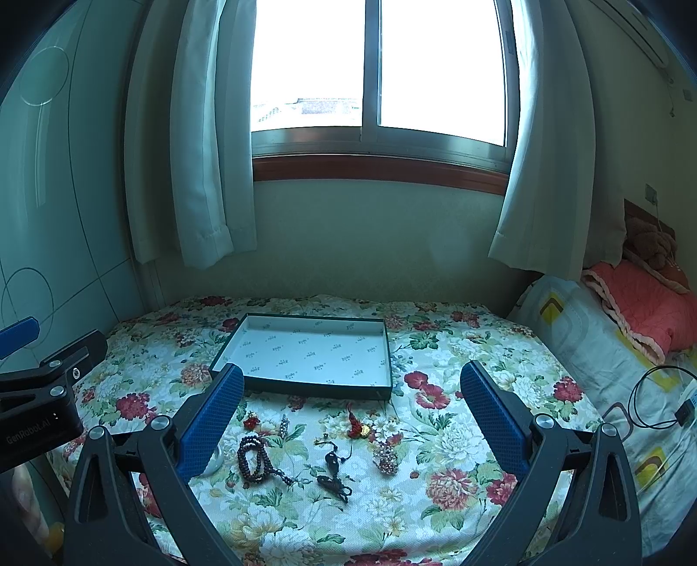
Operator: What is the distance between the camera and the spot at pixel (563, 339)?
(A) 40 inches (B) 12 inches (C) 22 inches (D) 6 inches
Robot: (C) 22 inches
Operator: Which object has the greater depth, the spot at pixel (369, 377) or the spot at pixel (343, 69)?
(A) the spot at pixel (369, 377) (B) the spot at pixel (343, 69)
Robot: (B) the spot at pixel (343, 69)
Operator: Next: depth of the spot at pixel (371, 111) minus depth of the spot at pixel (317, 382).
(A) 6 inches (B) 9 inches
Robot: (B) 9 inches
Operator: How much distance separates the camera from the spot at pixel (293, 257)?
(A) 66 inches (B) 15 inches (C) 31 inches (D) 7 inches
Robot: (C) 31 inches
